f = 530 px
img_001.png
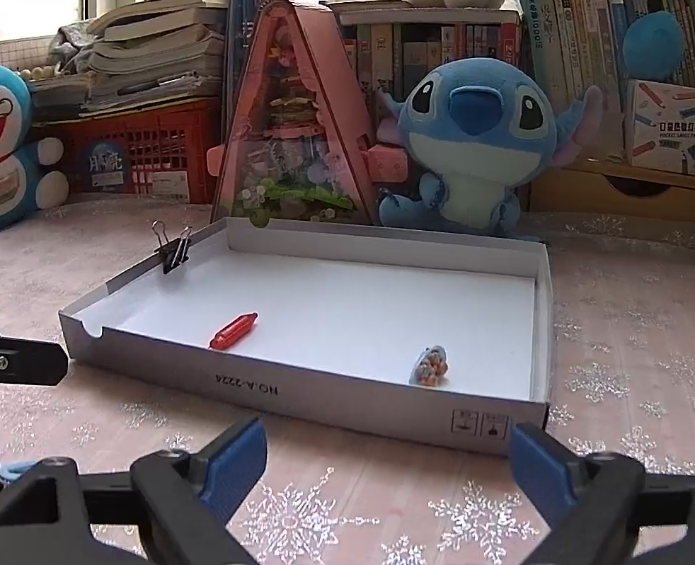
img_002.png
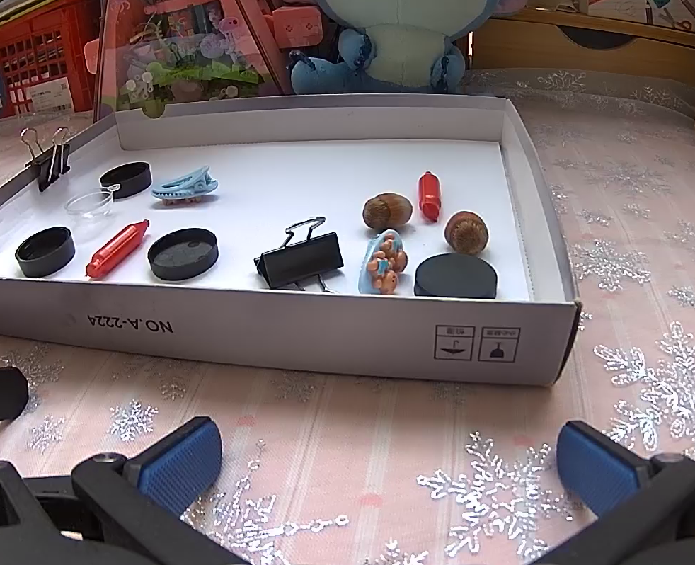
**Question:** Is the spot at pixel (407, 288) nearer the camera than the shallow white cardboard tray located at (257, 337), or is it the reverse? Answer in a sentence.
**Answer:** The spot at pixel (407, 288) and the shallow white cardboard tray located at (257, 337) differ in depth, and the closer of them is the shallow white cardboard tray located at (257, 337).

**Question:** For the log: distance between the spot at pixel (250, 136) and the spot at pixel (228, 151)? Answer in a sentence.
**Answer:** The actual distance between the spot at pixel (250, 136) and the spot at pixel (228, 151) is close to 2.3 cm.

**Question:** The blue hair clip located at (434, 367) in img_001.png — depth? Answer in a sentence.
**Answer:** Seen from the camera, the blue hair clip located at (434, 367) in img_001.png lies at a depth of 29.6 cm.

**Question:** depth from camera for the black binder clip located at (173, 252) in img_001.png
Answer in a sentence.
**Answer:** The depth at the black binder clip located at (173, 252) in img_001.png is 42.8 cm.

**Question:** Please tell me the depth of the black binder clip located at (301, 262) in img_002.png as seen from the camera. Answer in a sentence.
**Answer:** The distance between the lens and the black binder clip located at (301, 262) in img_002.png is 21.8 cm.

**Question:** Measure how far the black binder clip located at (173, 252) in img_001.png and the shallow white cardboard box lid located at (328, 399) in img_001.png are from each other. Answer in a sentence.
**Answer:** The direct distance between the black binder clip located at (173, 252) in img_001.png and the shallow white cardboard box lid located at (328, 399) in img_001.png works out to 23.3 cm.

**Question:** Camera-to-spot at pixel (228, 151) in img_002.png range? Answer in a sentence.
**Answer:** The estimated depth of the spot at pixel (228, 151) in img_002.png from the camera is 35.8 cm.

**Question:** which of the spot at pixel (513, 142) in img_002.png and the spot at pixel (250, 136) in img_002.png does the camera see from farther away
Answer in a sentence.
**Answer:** Seen from the camera, of the spot at pixel (513, 142) in img_002.png and the spot at pixel (250, 136) in img_002.png the further one is the spot at pixel (250, 136) in img_002.png.

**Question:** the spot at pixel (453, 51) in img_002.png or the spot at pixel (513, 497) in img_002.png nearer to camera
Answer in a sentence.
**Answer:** Between the spot at pixel (453, 51) in img_002.png and the spot at pixel (513, 497) in img_002.png, the lens is nearest to the spot at pixel (513, 497) in img_002.png.

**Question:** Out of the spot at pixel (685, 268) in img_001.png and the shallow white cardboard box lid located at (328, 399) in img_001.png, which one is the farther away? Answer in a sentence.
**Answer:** Of the spot at pixel (685, 268) in img_001.png and the shallow white cardboard box lid located at (328, 399) in img_001.png, the more remote from the camera is the spot at pixel (685, 268) in img_001.png.

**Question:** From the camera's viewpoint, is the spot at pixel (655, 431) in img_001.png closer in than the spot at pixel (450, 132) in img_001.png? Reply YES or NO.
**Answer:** YES

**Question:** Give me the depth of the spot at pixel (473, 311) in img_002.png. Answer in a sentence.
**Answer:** The spot at pixel (473, 311) in img_002.png is at a depth of 15.3 cm.

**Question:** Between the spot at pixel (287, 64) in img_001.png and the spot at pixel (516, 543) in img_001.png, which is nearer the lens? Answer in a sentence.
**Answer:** Of the two, the spot at pixel (516, 543) in img_001.png and the spot at pixel (287, 64) in img_001.png, the one nearest the camera is the spot at pixel (516, 543) in img_001.png.

